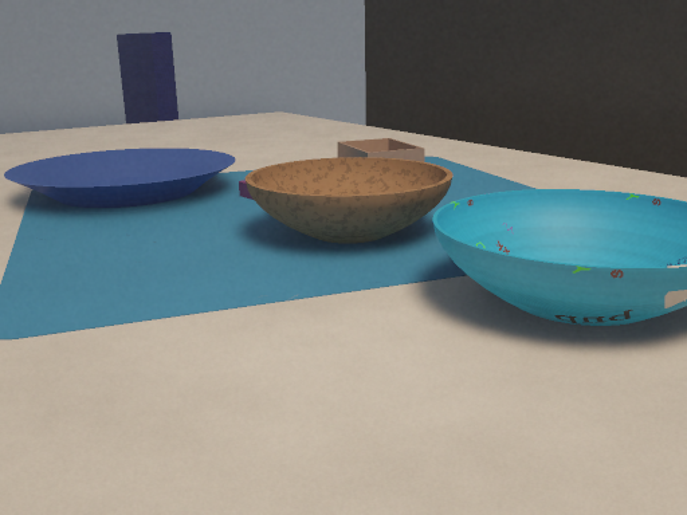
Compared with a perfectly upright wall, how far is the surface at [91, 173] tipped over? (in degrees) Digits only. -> 65
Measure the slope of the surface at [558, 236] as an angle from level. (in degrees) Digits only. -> 41
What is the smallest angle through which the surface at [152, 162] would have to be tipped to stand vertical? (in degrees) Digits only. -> 60
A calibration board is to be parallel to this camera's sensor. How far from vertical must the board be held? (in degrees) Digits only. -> 17
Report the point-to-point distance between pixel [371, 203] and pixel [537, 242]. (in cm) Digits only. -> 9.1
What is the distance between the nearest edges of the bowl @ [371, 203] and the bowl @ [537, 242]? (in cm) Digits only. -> 3.0
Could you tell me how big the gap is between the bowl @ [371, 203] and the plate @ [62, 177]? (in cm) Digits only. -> 7.6
